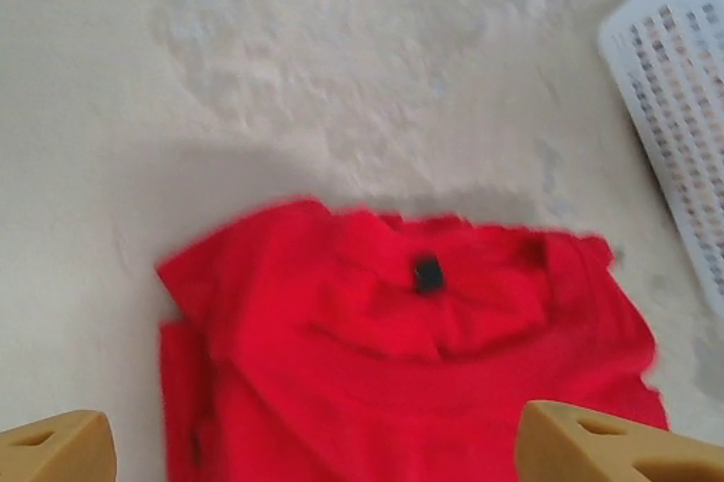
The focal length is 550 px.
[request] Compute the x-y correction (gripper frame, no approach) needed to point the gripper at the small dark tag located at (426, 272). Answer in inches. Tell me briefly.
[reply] You'd move 2.1 inches right and 2.2 inches down.
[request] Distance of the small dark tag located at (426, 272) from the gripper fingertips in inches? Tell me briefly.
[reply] 6.6 inches from the fingertips.
